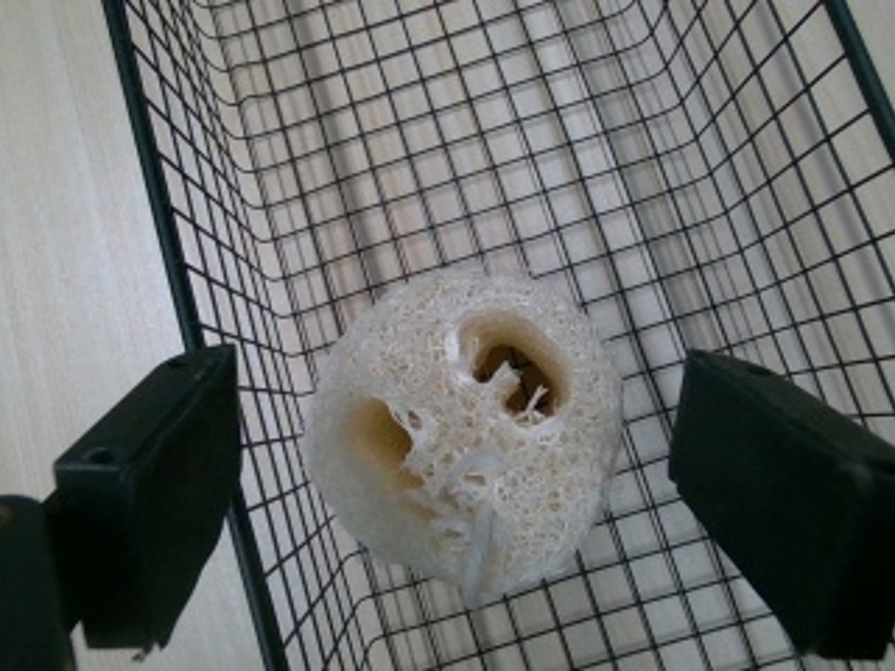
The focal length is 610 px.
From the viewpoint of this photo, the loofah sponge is 4 inches away.
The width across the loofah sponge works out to 2 inches.
